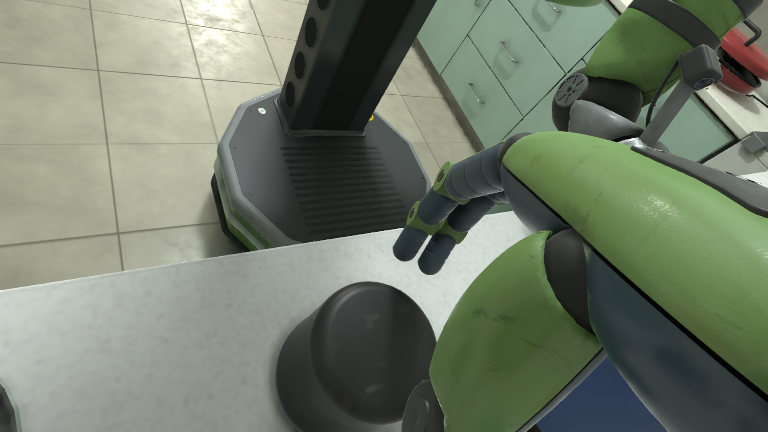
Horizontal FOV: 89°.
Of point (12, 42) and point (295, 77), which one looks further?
point (12, 42)

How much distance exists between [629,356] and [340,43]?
3.068ft

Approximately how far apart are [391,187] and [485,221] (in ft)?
2.580

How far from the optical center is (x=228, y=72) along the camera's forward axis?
4.847 ft

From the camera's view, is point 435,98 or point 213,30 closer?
point 213,30

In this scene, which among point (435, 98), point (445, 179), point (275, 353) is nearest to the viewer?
point (445, 179)

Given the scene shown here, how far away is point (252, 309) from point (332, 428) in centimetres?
8.5

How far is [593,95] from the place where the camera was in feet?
1.140

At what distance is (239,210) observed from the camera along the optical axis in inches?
36.31

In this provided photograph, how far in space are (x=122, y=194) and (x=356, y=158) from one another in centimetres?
64.7

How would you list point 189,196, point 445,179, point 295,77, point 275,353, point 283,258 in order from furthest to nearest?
point 189,196 > point 295,77 > point 283,258 > point 275,353 > point 445,179

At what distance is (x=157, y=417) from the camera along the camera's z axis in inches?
7.40

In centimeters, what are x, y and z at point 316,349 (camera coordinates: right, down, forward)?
(-3.0, 6.0, 17.5)

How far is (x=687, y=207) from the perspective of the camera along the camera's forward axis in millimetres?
61

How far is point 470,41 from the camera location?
1828 mm

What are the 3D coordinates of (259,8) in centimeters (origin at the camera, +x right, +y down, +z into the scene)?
(-56.7, -94.6, 177.6)

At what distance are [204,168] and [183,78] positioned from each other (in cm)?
39.6

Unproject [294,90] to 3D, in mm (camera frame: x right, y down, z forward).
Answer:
(-233, -327, 1015)

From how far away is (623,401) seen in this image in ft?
0.690

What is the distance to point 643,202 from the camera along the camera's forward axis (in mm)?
66

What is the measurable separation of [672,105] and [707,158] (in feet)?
3.772

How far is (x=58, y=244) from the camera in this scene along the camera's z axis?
932 millimetres

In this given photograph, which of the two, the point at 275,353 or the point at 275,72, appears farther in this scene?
the point at 275,72
